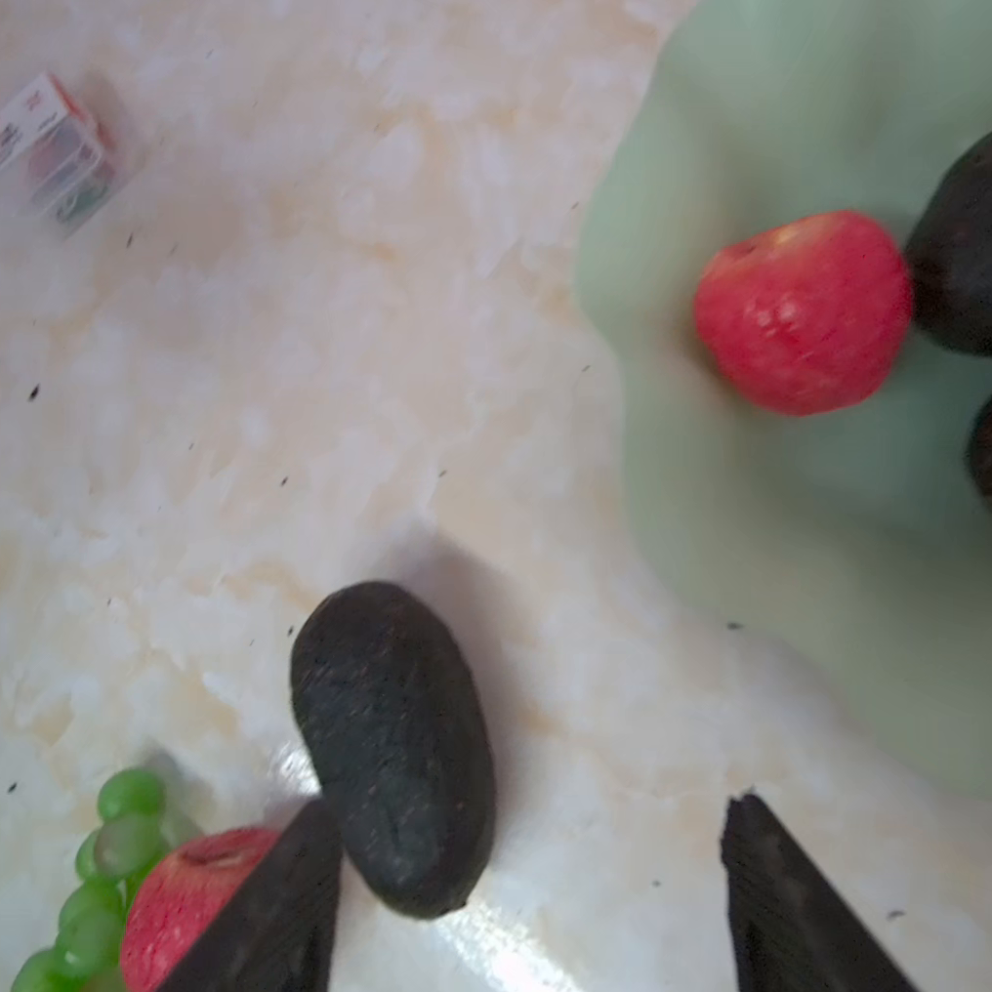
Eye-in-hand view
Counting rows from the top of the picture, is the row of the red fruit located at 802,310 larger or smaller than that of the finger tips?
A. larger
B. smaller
B
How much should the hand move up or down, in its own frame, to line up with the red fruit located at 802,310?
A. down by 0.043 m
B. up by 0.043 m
B
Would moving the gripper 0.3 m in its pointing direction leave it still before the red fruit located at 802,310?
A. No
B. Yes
A
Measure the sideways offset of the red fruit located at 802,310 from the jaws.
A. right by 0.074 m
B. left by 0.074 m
A
